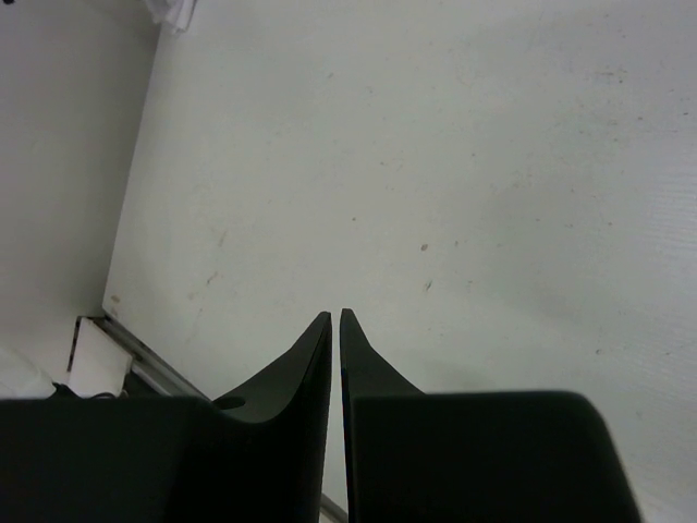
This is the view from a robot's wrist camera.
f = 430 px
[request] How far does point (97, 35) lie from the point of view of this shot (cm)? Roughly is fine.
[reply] Somewhere near 65 cm.
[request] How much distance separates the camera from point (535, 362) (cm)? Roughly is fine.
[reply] The depth is 24 cm.
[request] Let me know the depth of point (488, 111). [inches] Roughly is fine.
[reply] Estimated at 11 in.
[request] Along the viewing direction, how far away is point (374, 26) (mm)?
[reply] Close to 352 mm.
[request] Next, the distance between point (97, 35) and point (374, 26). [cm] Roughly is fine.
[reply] Roughly 53 cm in a straight line.
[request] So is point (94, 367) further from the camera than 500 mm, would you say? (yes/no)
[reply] Yes.
